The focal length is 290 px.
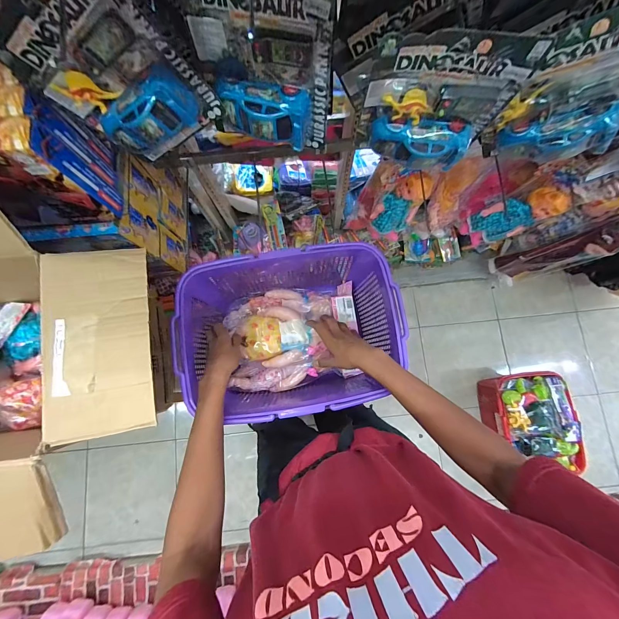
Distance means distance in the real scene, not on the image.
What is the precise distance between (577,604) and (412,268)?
1.376m

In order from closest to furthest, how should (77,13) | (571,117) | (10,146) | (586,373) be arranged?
(77,13)
(10,146)
(571,117)
(586,373)

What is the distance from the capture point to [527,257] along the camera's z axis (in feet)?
3.417

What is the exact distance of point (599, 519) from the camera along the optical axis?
0.705 feet

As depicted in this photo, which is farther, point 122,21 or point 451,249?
point 451,249

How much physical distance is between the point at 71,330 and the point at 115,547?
4.902 feet

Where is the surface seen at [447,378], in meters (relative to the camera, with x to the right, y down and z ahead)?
(0.661, 0.333, 1.388)

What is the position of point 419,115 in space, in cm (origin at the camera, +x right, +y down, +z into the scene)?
(16.4, -28.9, 43.2)

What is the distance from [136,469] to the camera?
1378 millimetres

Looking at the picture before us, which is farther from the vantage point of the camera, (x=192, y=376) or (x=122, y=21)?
(x=192, y=376)

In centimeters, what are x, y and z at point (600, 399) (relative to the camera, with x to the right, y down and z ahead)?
(137.6, 42.6, 136.7)

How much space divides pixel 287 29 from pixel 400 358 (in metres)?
0.504

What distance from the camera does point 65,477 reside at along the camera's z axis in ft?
4.231

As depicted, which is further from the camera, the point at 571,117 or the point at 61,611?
the point at 61,611

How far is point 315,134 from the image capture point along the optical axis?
19.27 inches

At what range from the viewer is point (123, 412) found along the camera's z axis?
37.9cm

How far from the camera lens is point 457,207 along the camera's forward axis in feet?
3.183

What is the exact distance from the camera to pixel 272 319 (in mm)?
611

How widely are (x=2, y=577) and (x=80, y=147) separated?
72.77 inches

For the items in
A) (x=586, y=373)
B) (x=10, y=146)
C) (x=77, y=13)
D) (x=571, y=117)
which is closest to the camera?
(x=77, y=13)

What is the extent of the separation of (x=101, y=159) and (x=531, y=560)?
0.775m

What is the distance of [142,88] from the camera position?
392mm

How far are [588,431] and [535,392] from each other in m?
0.544
